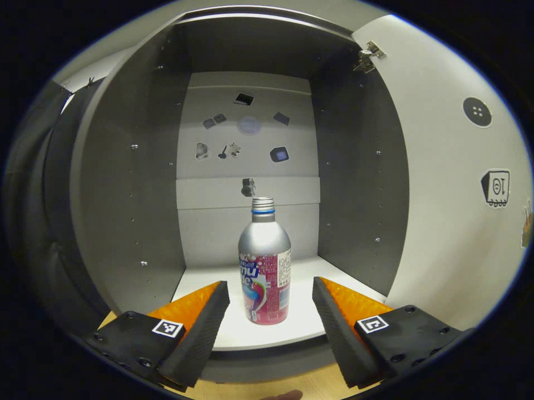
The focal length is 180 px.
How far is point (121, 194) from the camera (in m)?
0.152
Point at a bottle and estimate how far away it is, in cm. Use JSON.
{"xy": [263, 243], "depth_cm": 17.8}
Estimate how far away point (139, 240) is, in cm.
18.5
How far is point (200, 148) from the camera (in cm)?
38.4
